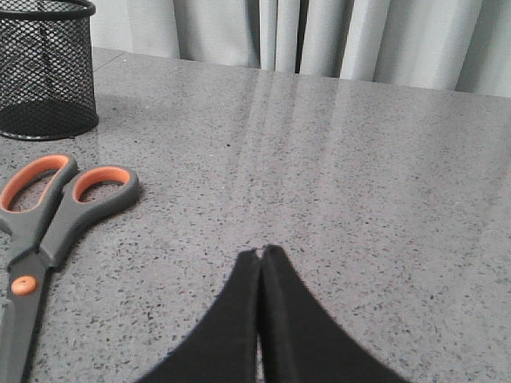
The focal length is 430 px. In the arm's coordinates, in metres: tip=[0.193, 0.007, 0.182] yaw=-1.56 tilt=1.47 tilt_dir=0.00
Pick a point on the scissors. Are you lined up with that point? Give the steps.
Scissors: at (44, 230)
Where the gripper would land if lowered straight down: below the image
Offset right in the image ≈ -0.112 m
Offset up in the image ≈ 0.100 m
Image right, in the arm's axes = (cos(yaw), sin(yaw)) = (cos(-1.56), sin(-1.56)) = (0.011, -1.000)
Image up, in the arm's axes = (-sin(yaw), cos(yaw)) = (1.000, 0.011)
Move = offset right × image right + offset up × image up = -0.112 × (0.011, -1.000) + 0.100 × (1.000, 0.011) = (0.099, 0.113) m
Target = tip + move = (0.193, 0.007) + (0.099, 0.113) = (0.292, 0.120) m
Distance to move = √(0.099² + 0.113²) = 0.150 m
Lined up (within 0.02 m)? 0.150 ≥ 0.02, so no
